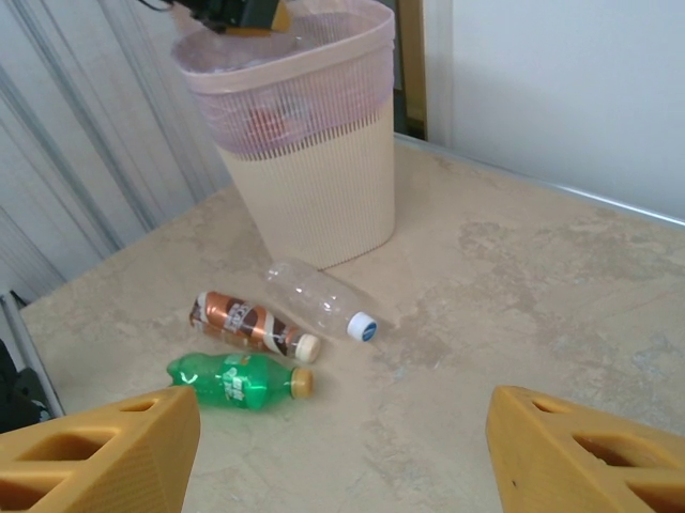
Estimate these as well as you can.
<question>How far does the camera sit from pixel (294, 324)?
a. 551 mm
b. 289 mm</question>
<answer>a</answer>
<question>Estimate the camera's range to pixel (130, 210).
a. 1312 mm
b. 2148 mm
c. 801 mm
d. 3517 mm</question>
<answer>c</answer>
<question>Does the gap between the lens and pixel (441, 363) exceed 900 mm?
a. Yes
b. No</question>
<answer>b</answer>
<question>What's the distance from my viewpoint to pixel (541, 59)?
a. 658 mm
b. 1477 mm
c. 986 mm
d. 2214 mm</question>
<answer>a</answer>
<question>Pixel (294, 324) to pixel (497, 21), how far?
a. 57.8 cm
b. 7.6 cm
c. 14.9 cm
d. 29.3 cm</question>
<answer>a</answer>
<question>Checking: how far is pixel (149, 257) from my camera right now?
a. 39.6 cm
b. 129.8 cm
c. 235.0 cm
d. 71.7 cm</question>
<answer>d</answer>
